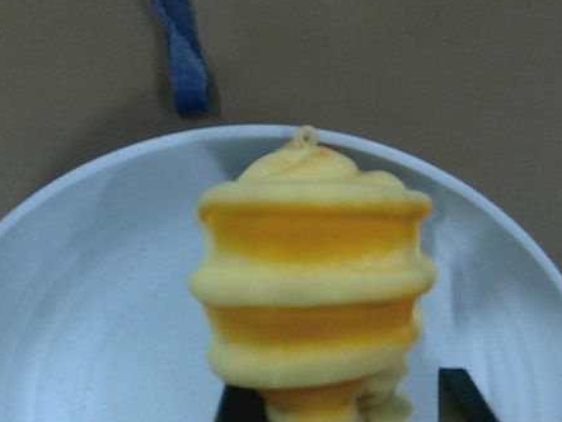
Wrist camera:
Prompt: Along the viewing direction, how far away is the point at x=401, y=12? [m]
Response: around 0.166 m

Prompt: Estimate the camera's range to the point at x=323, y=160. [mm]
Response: around 135 mm

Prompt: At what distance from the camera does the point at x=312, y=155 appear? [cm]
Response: around 13.6 cm

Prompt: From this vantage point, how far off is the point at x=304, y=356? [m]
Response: around 0.127 m

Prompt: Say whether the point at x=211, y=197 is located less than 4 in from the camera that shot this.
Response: no

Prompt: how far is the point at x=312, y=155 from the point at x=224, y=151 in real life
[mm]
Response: around 28 mm

